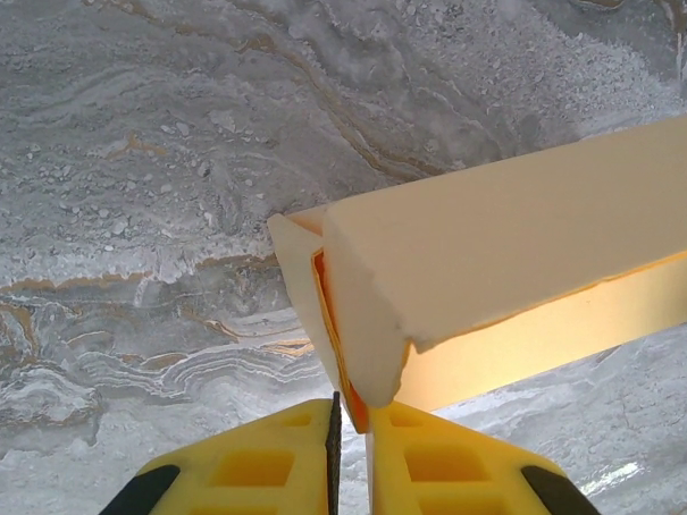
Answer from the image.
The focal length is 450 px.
| the point at (x=277, y=199) depth from viewpoint | 18 centimetres |
| distance from camera to the point at (x=201, y=332) | 18 centimetres |
| 3D dist the point at (x=65, y=123) to the point at (x=201, y=332) | 9 centimetres |
| depth of the point at (x=379, y=38) | 19 centimetres |
| camera range to the point at (x=185, y=143) | 17 centimetres |
| depth of the point at (x=65, y=123) | 16 centimetres |
| the point at (x=13, y=413) z-depth | 17 centimetres |
